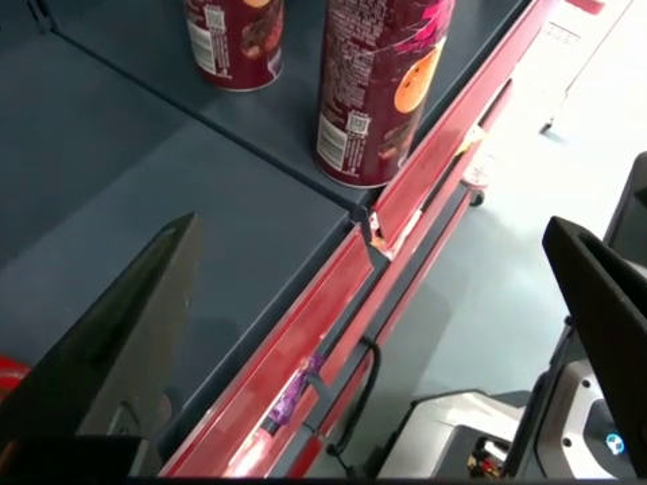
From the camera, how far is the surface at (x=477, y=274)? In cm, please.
136.8cm
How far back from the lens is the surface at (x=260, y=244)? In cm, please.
27.3cm
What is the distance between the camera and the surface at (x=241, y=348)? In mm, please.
238mm
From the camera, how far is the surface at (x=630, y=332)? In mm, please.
88mm
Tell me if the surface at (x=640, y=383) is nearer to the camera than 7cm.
no
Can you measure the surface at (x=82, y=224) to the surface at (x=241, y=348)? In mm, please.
125mm
